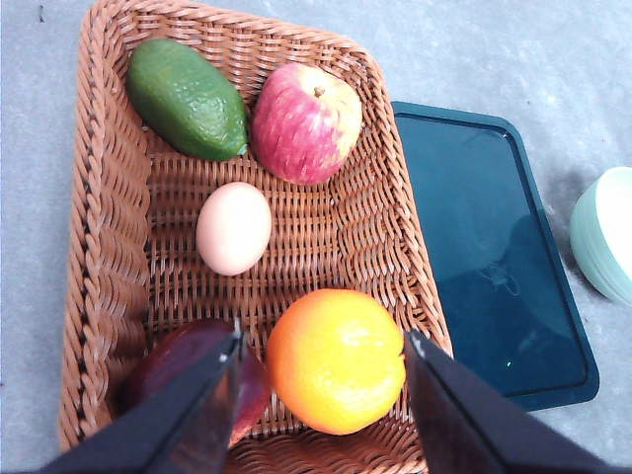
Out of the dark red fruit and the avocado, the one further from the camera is the avocado.
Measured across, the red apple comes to 68 mm.
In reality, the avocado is 55 mm wide.
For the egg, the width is 43 mm.
